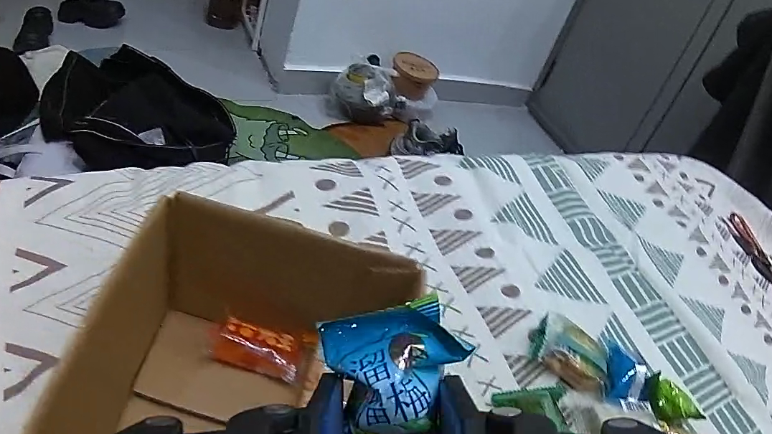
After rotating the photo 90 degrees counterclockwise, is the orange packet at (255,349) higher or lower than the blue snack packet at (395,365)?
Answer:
lower
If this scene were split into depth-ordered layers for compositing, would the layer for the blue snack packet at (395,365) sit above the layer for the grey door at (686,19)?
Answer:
yes
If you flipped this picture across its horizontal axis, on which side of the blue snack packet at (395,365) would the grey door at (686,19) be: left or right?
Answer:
right
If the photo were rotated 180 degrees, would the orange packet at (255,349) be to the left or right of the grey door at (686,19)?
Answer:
right
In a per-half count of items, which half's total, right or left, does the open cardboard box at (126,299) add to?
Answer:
left
